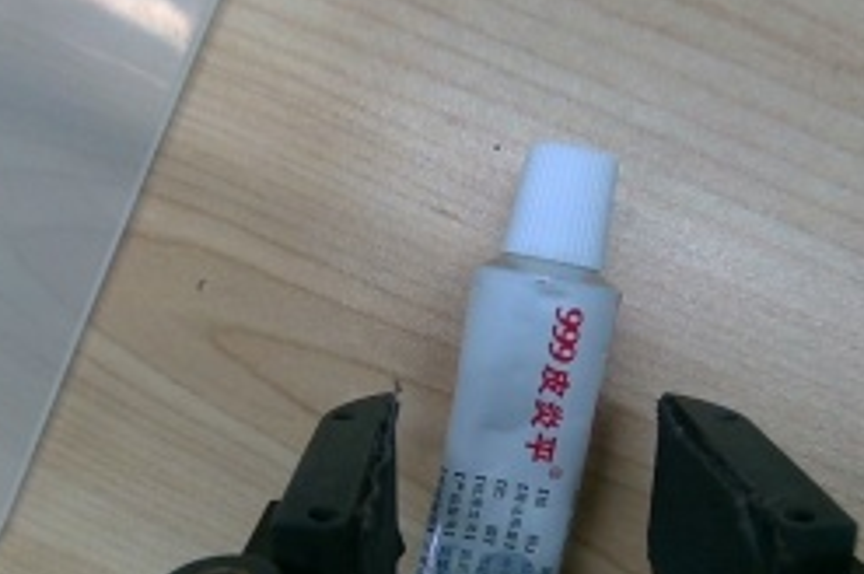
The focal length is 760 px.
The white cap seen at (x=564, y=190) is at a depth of 110 millimeters.
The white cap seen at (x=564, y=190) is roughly 14 millimeters across.
